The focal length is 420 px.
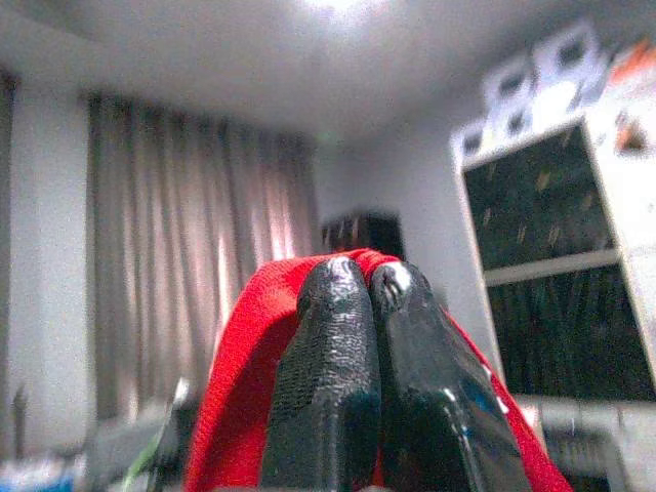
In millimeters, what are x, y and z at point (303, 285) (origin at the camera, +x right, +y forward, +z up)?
(-6, 87, -8)

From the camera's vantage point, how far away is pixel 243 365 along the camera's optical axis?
93mm

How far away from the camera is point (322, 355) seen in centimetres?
6.2

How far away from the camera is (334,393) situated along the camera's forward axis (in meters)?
0.057

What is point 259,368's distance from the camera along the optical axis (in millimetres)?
93

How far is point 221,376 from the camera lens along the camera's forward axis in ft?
0.308

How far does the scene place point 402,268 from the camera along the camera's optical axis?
0.086 m

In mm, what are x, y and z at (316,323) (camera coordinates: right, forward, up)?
(-2, 69, -12)

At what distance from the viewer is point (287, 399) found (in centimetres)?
6.0

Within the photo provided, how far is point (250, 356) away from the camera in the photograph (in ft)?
0.308

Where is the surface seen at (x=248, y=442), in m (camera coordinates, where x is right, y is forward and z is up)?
(-0.017, 0.088, -0.041)

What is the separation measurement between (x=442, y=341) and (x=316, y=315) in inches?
0.82

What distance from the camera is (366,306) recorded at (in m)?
0.073

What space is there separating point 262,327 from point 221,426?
0.023 metres
